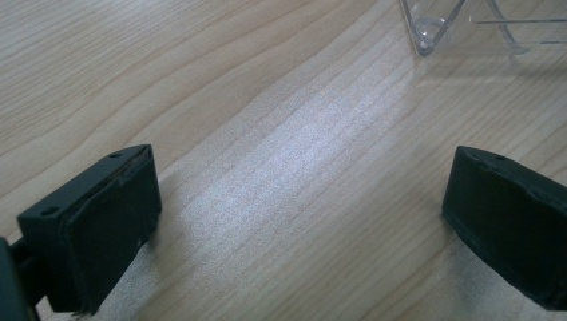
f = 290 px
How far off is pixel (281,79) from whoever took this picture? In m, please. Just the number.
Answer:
0.118
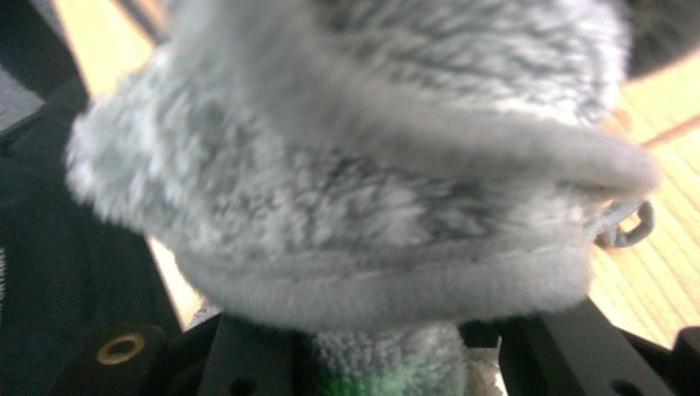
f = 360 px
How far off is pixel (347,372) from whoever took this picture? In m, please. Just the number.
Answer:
0.062
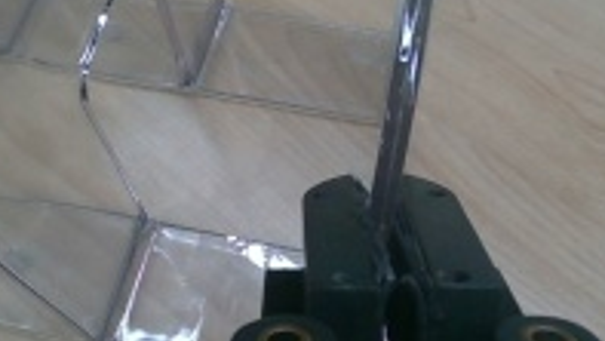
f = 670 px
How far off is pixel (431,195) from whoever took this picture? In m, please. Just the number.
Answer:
0.104
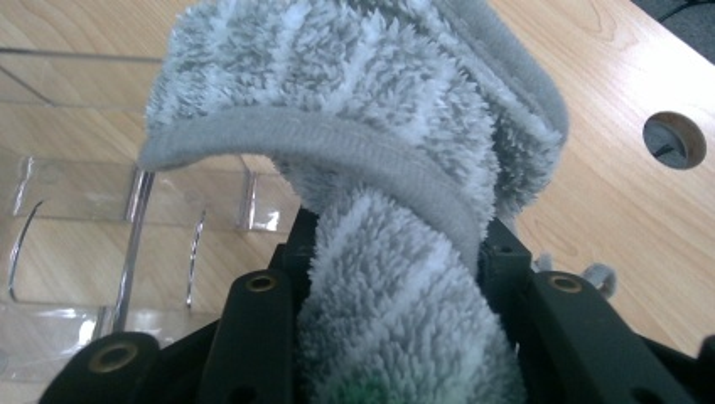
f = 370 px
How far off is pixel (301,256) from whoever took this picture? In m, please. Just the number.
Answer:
0.081
